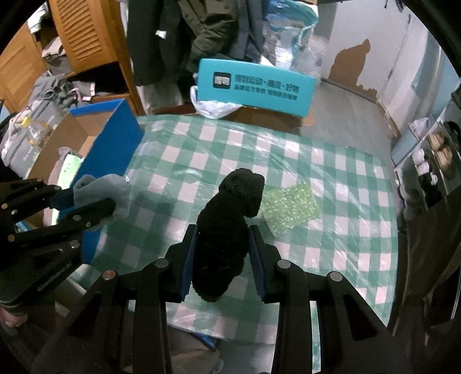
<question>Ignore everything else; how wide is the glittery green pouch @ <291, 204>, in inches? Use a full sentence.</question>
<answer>From the image, the width of the glittery green pouch @ <291, 204> is estimated at 3 in.</answer>
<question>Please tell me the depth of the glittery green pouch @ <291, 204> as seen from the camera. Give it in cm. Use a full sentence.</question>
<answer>The distance between the lens and the glittery green pouch @ <291, 204> is 29 cm.</answer>
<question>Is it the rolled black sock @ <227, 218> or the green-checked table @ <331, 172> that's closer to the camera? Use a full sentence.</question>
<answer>The rolled black sock @ <227, 218> and the green-checked table @ <331, 172> differ in depth, and the closer of them is the rolled black sock.</answer>
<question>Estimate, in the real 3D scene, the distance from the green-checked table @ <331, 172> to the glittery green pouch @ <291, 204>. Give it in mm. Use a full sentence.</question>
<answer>A straight line from the green-checked table @ <331, 172> to the glittery green pouch @ <291, 204> would be 127 mm long.</answer>
